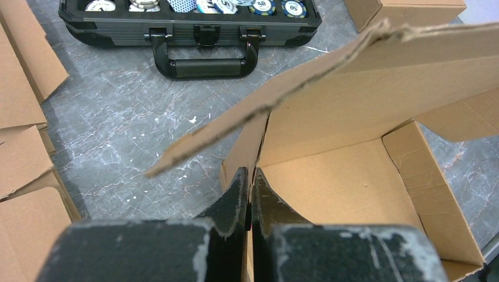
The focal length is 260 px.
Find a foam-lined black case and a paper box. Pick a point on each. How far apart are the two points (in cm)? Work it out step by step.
Foam-lined black case: at (162, 29), depth: about 31.0 cm
Paper box: at (35, 220), depth: about 24.4 cm
Offset across the image: about 23.6 cm
Depth offset = 31.0 - 24.4 = 6.6 cm
Straight-line distance = sqrt(offset across the image^2 + depth offset^2) = sqrt(23.6^2 + 6.6^2) = 24.5 cm
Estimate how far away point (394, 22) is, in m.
0.44
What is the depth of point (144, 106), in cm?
32.9
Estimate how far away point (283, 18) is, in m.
0.35
